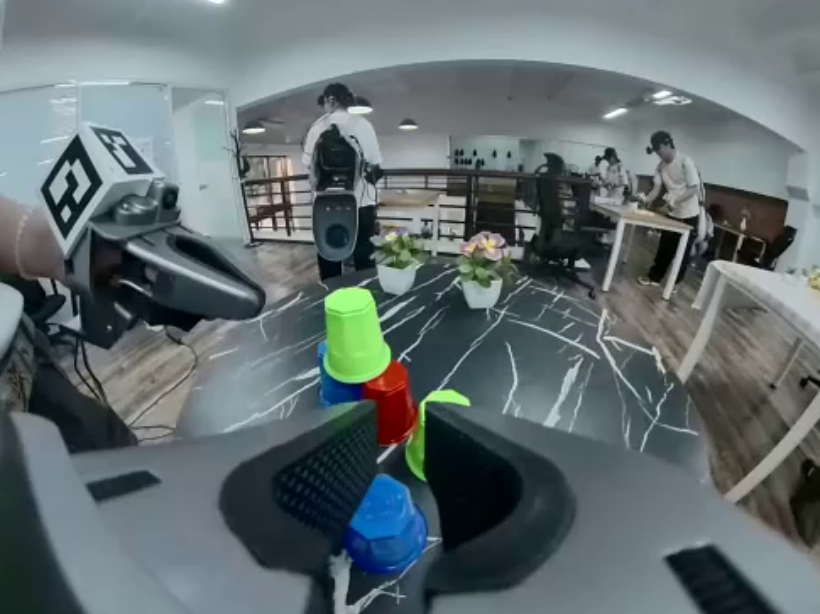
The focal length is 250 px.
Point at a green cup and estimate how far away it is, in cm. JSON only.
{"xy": [359, 356], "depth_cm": 23.8}
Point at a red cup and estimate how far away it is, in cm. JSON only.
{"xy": [396, 413], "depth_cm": 24.5}
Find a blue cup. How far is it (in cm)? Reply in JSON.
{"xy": [335, 391], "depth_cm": 28.7}
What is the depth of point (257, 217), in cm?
356.9
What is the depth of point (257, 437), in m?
0.066
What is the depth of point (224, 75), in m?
2.485
